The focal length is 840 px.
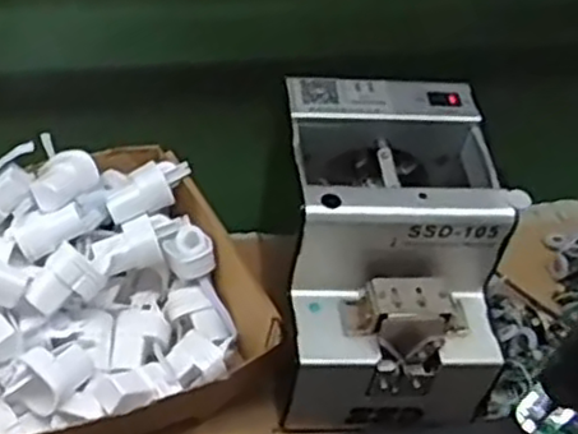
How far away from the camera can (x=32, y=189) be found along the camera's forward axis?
0.528 meters

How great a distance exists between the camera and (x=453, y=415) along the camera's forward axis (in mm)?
532

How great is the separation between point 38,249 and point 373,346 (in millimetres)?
220

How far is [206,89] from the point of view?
2.886 ft

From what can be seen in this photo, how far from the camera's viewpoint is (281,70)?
0.909 metres

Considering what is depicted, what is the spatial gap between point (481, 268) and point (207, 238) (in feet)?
0.577

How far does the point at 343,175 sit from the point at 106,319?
185 millimetres

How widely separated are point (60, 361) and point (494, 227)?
0.265m

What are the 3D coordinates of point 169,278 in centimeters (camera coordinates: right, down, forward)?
(-8.3, 4.3, 56.5)

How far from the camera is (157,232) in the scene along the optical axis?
21.74 inches

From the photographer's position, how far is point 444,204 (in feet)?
1.605

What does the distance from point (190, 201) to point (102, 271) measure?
0.084 meters

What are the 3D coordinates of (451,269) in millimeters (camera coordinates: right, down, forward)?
(98, 33, 518)

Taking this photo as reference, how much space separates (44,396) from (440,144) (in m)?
0.295

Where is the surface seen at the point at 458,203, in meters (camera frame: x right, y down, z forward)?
(0.097, -0.006, 0.494)

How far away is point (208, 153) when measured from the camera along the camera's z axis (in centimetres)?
88.7

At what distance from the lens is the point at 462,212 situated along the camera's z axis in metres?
0.481

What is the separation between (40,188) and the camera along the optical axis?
526mm
